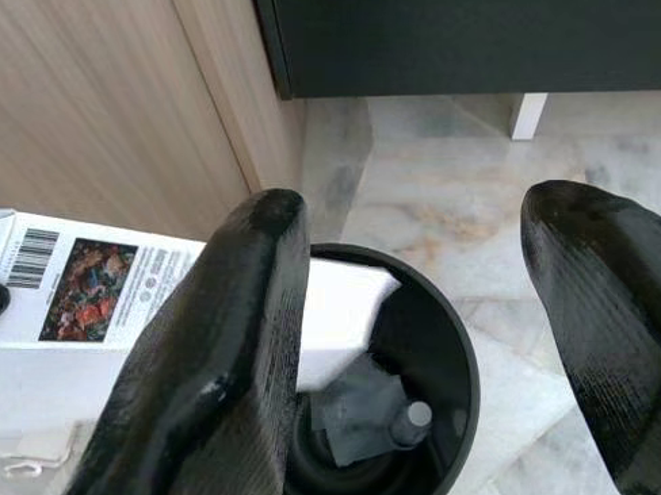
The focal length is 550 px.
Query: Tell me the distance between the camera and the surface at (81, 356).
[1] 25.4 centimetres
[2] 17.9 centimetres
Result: [1]
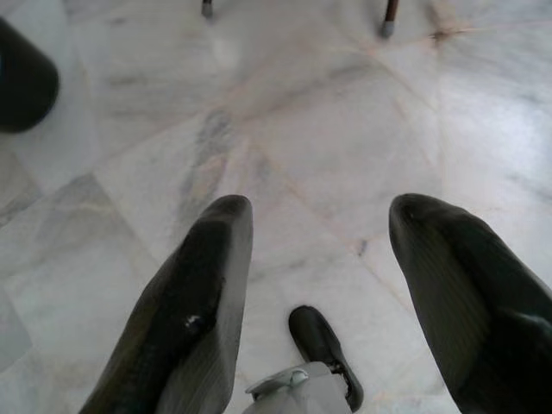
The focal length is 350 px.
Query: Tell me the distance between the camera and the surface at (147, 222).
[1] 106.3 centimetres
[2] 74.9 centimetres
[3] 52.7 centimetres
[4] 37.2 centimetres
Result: [2]
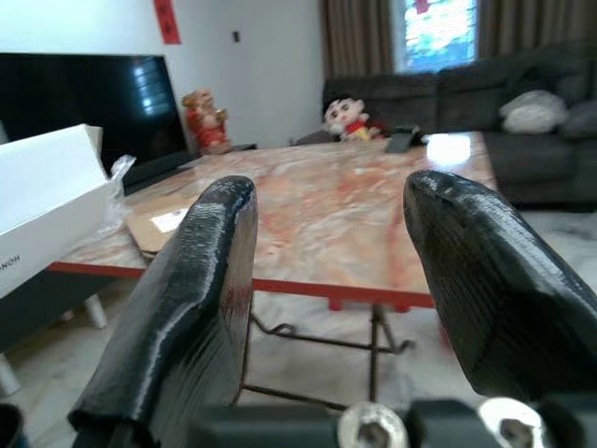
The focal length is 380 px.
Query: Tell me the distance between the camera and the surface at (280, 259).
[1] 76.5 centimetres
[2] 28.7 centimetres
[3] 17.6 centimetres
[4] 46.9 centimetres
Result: [4]
